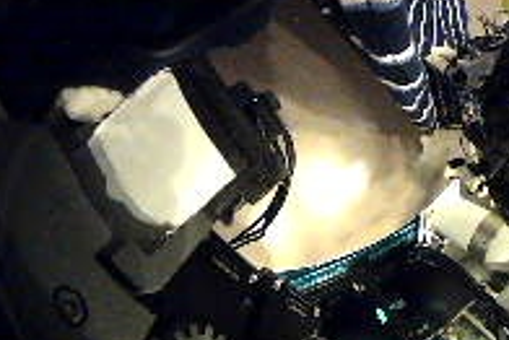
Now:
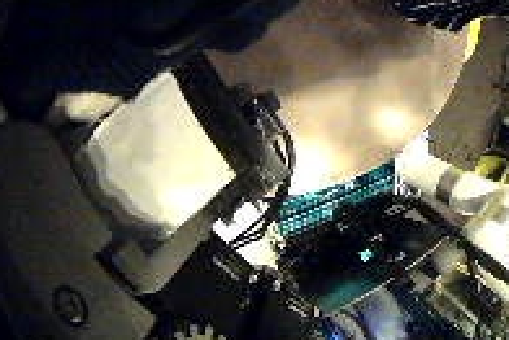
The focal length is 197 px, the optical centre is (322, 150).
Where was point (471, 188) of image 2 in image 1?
[507, 248]
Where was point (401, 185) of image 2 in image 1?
[427, 233]
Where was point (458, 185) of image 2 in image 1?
[494, 242]
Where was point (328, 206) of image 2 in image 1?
[341, 264]
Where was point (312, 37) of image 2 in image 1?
[313, 72]
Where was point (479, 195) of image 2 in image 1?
out of view
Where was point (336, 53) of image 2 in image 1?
[348, 92]
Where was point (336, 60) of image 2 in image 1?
[348, 103]
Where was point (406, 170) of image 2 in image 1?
[434, 217]
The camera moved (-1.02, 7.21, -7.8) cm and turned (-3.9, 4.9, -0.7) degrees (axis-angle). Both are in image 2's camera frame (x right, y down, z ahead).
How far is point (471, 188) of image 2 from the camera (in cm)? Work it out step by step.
In image 1: (507, 248)
Lens distortion: too large to triangulate
Depth by eye ≈ 34.1 cm
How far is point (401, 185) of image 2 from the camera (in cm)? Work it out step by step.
In image 1: (427, 233)
Lens distortion: too large to triangulate
Depth by eye ≈ 52.8 cm
